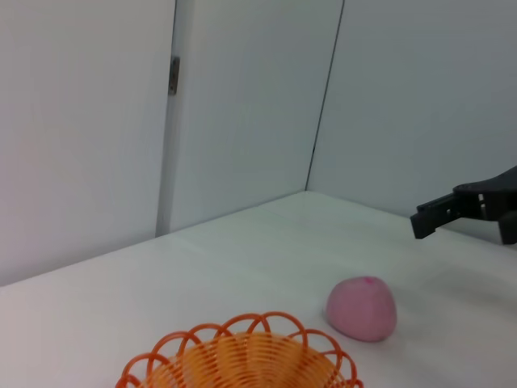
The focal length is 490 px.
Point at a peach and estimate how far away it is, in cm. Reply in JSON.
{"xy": [363, 307], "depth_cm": 43.9}
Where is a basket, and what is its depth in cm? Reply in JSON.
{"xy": [243, 359], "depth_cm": 36.3}
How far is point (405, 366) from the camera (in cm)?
42.6
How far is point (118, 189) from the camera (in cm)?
54.7
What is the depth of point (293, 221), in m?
0.75
